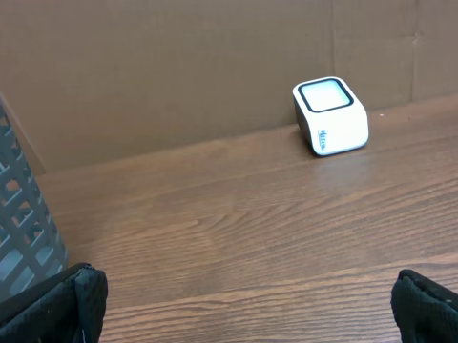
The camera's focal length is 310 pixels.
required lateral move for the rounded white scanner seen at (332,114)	right
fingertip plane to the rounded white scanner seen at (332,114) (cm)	39
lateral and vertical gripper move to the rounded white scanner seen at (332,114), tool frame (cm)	13 right, 6 down
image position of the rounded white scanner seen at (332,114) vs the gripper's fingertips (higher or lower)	higher
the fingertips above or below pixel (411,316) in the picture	above
